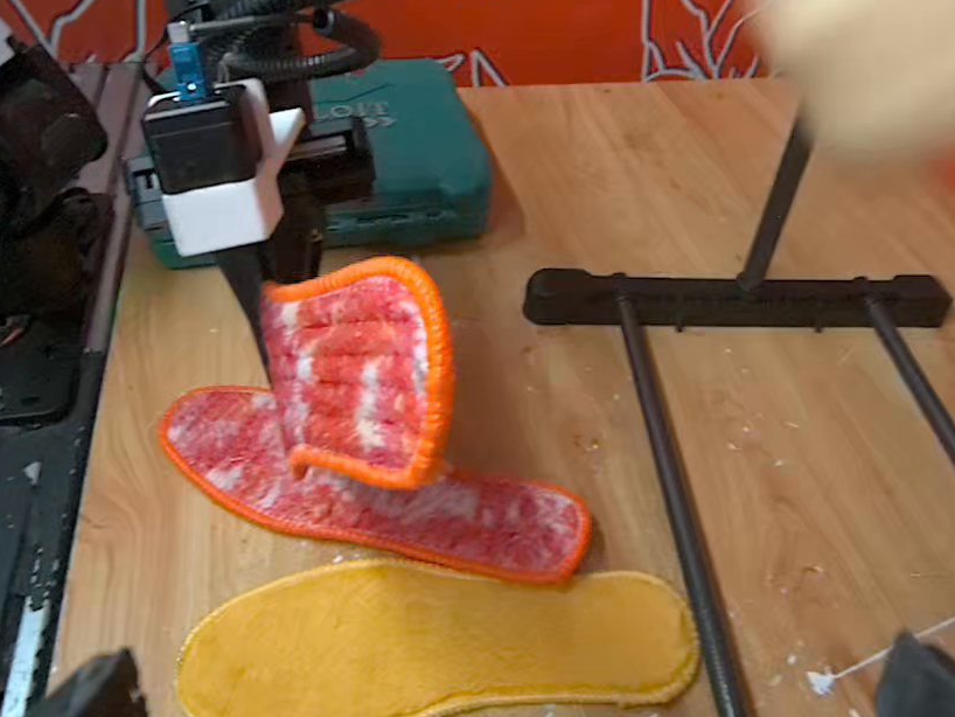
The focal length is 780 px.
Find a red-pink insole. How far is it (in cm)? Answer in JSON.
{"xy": [494, 527], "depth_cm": 41.3}
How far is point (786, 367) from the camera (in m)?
0.537
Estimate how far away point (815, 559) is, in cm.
42.7
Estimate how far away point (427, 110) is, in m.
0.634
